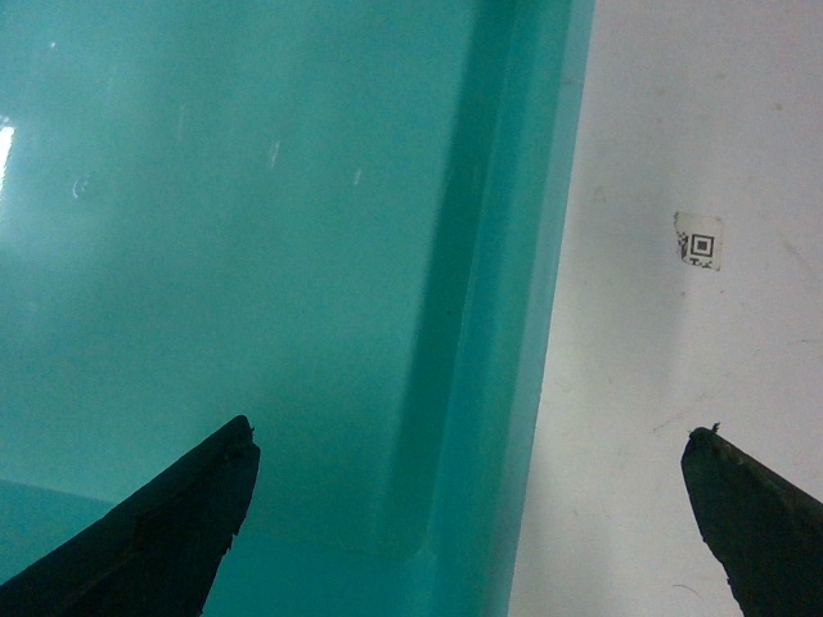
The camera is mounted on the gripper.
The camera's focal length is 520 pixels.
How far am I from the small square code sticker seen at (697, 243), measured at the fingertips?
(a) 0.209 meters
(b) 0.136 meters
(b) 0.136 meters
